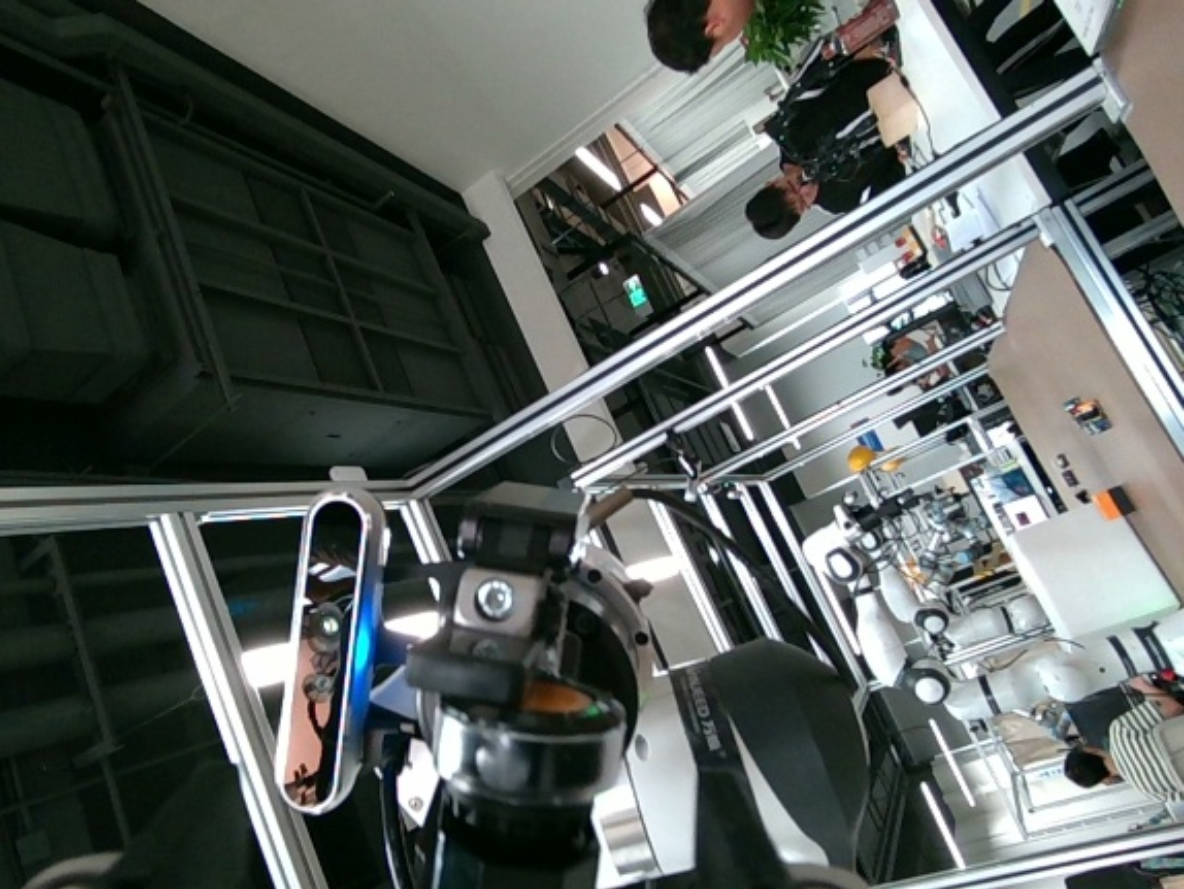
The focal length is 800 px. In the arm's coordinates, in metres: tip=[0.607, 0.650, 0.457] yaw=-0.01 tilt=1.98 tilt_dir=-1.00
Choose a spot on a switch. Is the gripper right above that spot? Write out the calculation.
Switch: at (524, 826)
Going straight down, the gripper lands at: (604, 742)
Offset right in the image ≈ -0.006 m
Offset up in the image ≈ 0.014 m (measured in the arm's xy plane; from this camera angle, the point appears below the landing spot)
Image right, in the arm's axes = (cos(yaw), sin(yaw)) = (cos(-0.01), sin(-0.01)) = (1.000, -0.010)
Image up, in the arm's axes = (-sin(yaw), cos(yaw)) = (0.010, 1.000)
Move = offset right × image right + offset up × image up = -0.006 × (1.000, -0.010) + 0.014 × (0.010, 1.000) = (-0.006, 0.014) m
New position = tip + move = (0.607, 0.650) + (-0.006, 0.014) = (0.601, 0.664) m
Length of the move = √((-0.006)² + 0.014²) = 0.015 m
Lined up (within 0.02 m)? 0.015 < 0.02, so yes
